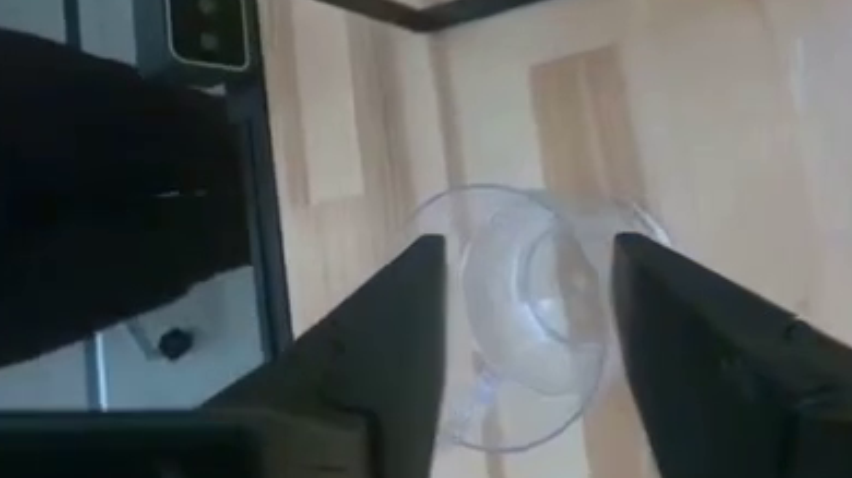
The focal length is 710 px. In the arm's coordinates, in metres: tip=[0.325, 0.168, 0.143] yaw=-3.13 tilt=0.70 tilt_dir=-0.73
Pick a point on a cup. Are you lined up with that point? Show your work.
Cup: pixel (512, 313)
Going straight down, the gripper lands at: (729, 225)
Gap right in the picture ≈ -0.081 m
Gap up in the picture ≈ -0.036 m
Picture right, in the arm's axes = (cos(yaw), sin(yaw)) = (cos(-3.13), sin(-3.13)) = (-1.000, -0.012)
Picture up, in the arm's axes = (-sin(yaw), cos(yaw)) = (0.012, -1.000)
Move = gap right × picture right + gap up × picture up = -0.081 × (-1.000, -0.012) + (-0.036) × (0.012, -1.000) = (0.081, 0.037) m
Target = tip + move = (0.325, 0.168) + (0.081, 0.037) = (0.406, 0.205) m
Distance to move = √(0.081² + 0.037²) = 0.089 m
Lined up (within 0.02 m)? 0.089 ≥ 0.02, so no
